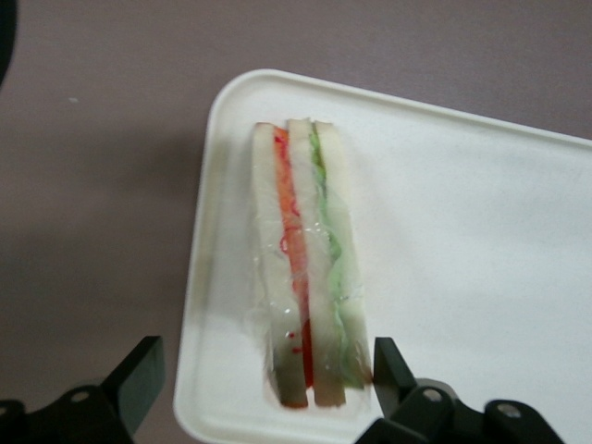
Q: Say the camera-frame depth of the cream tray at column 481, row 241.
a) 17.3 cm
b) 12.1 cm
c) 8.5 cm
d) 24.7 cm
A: d)
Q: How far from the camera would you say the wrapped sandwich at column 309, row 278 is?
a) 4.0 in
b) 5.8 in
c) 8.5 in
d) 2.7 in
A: b)
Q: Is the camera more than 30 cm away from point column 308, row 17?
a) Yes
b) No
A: b)
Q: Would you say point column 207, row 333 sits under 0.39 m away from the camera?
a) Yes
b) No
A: a)
